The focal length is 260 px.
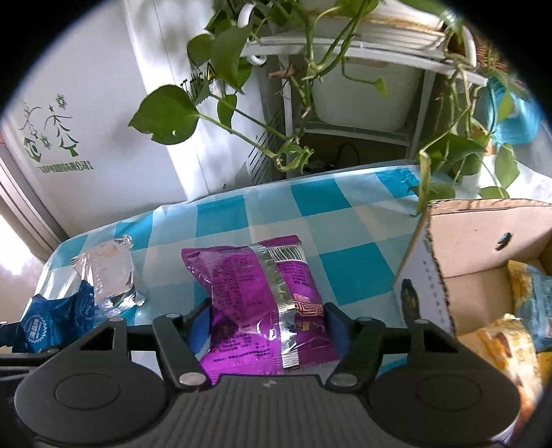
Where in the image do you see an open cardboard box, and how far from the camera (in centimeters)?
(470,241), 14.3 centimeters

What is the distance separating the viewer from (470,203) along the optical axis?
13.1cm

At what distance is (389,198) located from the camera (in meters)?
0.28

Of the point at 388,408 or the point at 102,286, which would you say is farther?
the point at 102,286

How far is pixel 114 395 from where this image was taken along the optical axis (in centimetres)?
4.0

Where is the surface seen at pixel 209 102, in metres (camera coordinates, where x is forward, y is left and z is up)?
(0.299, 0.083, 0.154)

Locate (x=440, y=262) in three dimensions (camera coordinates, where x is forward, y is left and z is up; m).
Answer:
(0.158, -0.116, -0.025)

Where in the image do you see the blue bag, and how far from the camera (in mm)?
(58, 318), 116 mm

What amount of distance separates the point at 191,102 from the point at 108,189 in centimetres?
25.1

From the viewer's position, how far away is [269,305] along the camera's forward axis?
12.1 cm

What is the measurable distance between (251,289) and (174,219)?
0.626 feet

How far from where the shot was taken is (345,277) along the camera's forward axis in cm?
20.8

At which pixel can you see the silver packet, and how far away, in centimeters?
[108,272], 19.6 centimeters

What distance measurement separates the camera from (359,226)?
251 millimetres

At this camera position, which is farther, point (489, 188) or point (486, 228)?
point (489, 188)

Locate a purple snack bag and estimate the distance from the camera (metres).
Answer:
(249, 276), 0.133 metres

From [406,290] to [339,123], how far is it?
40.0 cm

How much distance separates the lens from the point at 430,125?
1.179ft

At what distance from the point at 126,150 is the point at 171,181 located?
2.65 inches

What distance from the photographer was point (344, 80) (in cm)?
40.3

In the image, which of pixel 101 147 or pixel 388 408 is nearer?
pixel 388 408
